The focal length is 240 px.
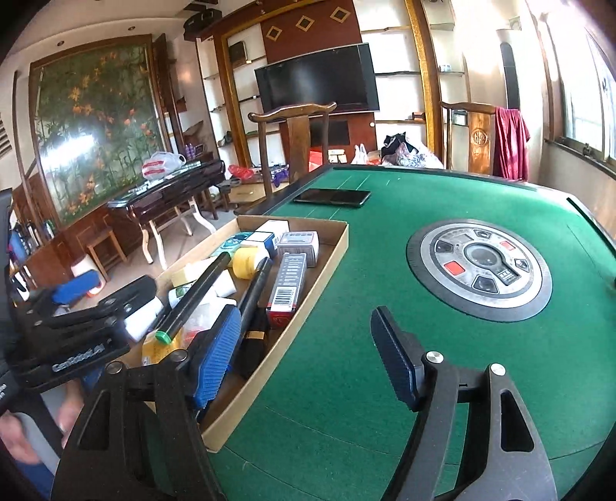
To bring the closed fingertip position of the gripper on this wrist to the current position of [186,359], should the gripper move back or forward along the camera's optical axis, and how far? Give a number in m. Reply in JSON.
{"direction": "back", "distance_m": 0.059}

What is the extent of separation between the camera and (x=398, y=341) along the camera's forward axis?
0.265 ft

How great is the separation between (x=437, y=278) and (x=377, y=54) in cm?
223.5

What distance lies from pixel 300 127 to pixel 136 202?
108.3 centimetres

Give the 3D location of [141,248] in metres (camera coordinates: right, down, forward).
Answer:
(-1.896, -0.043, 2.286)

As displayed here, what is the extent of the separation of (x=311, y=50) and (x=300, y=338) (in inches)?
98.29

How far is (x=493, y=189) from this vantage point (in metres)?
0.430

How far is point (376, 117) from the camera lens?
1.866 meters

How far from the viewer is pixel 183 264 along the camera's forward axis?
30.4cm

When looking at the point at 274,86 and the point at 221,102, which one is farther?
the point at 221,102

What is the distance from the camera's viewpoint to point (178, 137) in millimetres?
2712

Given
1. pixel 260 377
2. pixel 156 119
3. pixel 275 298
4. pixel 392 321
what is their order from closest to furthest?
pixel 392 321 < pixel 260 377 < pixel 275 298 < pixel 156 119

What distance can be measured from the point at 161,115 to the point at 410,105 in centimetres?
302.6

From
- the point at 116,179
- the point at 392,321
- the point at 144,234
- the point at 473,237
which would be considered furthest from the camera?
the point at 116,179

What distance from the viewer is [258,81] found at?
6.651 ft

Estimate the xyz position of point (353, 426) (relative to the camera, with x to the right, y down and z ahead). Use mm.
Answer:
(34, 122, 132)

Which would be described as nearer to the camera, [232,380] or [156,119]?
[232,380]

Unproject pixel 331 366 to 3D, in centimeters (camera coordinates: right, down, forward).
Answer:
(2.2, 9.4, 17.9)

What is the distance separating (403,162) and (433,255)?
1.620 meters

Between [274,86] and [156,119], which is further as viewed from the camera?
[156,119]

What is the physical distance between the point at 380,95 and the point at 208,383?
2.317 m

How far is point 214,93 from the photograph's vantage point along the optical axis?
2346 mm

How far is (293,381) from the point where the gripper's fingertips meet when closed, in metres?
0.081

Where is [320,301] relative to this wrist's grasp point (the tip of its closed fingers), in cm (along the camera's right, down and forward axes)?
(1.5, 1.5, 11.7)

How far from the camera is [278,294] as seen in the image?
0.715ft

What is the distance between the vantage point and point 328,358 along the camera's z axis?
0.187 meters

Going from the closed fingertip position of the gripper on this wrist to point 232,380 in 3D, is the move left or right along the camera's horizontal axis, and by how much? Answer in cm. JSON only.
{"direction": "left", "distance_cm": 6.2}
